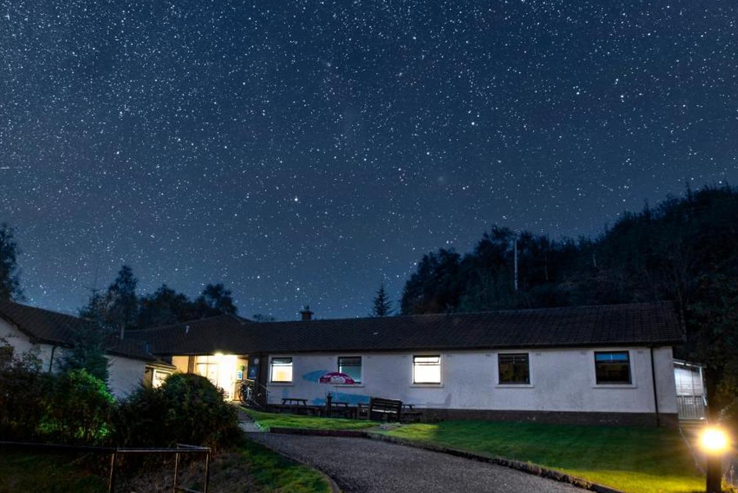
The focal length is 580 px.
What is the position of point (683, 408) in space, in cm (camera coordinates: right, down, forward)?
(1212, 642, 2502)

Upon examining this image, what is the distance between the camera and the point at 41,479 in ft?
37.3

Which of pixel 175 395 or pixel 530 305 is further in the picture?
pixel 530 305

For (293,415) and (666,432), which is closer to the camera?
(666,432)

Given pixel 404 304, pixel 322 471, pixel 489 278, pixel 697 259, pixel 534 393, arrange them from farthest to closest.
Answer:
pixel 404 304 → pixel 489 278 → pixel 697 259 → pixel 534 393 → pixel 322 471

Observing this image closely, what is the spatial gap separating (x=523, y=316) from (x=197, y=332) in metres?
20.7

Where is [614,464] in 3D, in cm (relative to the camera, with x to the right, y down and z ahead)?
(535, 488, 1395)

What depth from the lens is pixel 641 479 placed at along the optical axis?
11.8 meters

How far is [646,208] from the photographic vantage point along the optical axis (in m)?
76.3

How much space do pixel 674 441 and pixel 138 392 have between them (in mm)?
15116

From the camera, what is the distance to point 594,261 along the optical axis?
6460cm

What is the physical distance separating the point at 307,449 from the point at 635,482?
6.88m

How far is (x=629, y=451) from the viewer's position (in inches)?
632

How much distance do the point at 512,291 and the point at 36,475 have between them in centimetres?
5503

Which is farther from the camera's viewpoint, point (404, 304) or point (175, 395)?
point (404, 304)

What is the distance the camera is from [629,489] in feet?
34.6

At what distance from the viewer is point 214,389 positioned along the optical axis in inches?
539

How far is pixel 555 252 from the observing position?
2911 inches

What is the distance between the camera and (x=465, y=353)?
87.2ft

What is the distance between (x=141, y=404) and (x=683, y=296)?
154 ft

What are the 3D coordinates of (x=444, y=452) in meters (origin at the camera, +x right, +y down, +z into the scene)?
(1.75, 5.11, 14.81)

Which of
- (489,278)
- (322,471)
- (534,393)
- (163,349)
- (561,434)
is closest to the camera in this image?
(322,471)

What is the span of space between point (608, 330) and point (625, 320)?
123 centimetres
